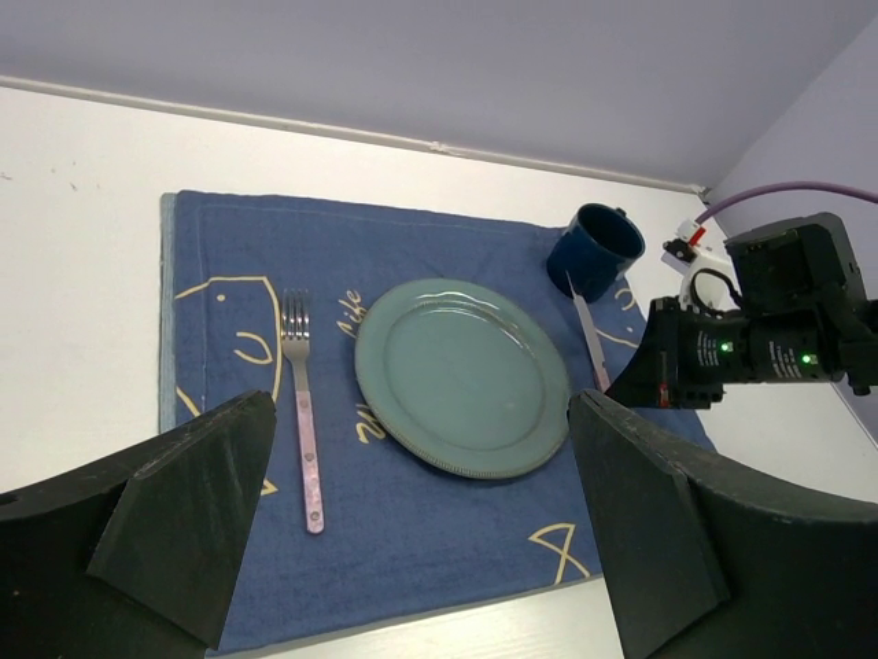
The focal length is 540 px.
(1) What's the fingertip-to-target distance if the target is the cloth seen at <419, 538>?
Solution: 29.7 cm
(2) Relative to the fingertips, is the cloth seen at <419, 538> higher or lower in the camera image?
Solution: lower
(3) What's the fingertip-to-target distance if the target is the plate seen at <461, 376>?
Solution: 36.5 cm
